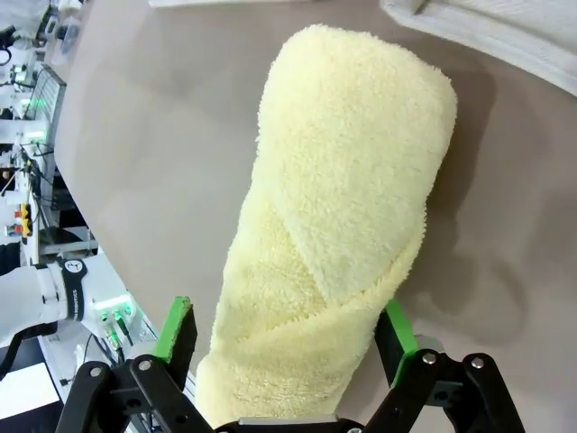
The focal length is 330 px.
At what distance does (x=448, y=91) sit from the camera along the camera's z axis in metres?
0.106

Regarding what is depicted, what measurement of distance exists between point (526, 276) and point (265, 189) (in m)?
0.125

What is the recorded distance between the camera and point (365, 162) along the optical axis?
0.111 m

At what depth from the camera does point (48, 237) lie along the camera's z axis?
152.3 cm

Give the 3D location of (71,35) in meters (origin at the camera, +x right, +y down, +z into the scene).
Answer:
(-1.054, -0.907, 1.137)

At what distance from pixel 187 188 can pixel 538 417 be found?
0.946ft

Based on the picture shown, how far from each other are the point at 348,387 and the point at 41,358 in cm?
102.0

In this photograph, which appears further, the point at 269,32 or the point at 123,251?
the point at 123,251

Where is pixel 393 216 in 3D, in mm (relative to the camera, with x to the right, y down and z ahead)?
(37, -3, 113)

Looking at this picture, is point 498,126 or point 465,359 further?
point 498,126

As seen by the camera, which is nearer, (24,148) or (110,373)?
(110,373)

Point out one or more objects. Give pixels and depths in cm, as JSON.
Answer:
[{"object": "roll", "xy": [343, 207], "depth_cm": 11.5}]

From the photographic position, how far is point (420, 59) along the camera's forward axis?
0.145 meters

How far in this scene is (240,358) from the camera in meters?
0.138

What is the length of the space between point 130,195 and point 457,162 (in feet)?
1.010

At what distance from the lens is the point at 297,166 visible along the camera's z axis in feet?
0.396

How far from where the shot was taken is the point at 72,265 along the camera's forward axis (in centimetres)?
52.5

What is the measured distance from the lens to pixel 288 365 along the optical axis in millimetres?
128
